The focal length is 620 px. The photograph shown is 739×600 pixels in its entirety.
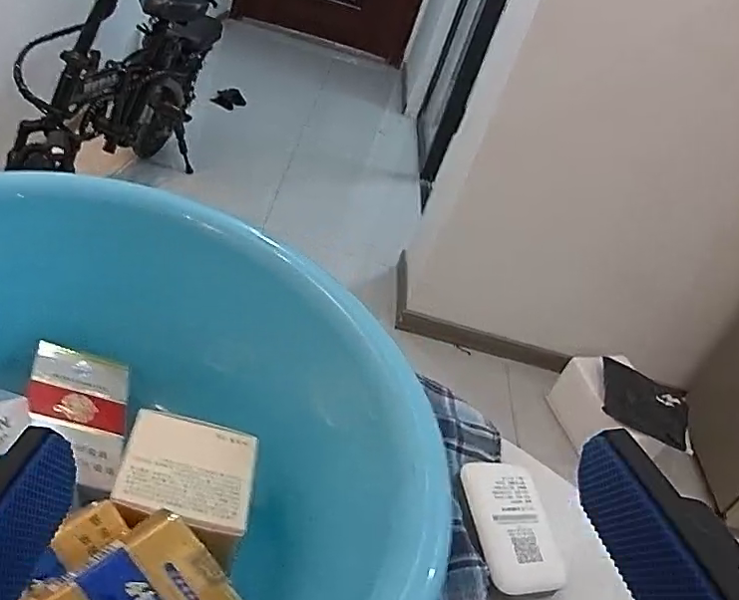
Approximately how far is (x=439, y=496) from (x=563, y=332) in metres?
1.548

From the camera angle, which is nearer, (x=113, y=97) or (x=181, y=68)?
(x=113, y=97)

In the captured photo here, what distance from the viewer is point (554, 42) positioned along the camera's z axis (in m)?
1.217

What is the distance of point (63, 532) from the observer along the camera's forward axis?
20.3 cm

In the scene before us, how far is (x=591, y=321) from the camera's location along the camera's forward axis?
164.2 cm

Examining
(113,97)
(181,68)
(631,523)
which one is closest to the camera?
(631,523)

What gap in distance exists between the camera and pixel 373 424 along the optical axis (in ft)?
0.826

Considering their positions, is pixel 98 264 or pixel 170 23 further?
pixel 170 23

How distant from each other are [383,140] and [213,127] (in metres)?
0.822

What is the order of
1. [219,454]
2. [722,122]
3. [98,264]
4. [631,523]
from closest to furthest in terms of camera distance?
[631,523] < [219,454] < [98,264] < [722,122]

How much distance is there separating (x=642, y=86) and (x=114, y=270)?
130.5cm

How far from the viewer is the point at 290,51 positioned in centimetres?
342.6

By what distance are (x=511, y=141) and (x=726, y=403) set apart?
0.992 m

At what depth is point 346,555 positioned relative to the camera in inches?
8.60

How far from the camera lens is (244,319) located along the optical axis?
0.308 metres

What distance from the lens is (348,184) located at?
2.299 metres

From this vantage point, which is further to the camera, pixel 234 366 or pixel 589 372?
pixel 589 372

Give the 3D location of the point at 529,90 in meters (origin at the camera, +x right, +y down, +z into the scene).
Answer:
(0.364, -0.465, 1.287)

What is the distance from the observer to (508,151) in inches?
54.26

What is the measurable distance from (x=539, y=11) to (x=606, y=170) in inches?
16.63

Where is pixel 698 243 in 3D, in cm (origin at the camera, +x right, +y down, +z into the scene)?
(88.8, -13.6, 147.5)

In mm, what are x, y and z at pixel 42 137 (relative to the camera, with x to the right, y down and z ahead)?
(-758, -371, 1240)

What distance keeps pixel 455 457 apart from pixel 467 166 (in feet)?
3.712
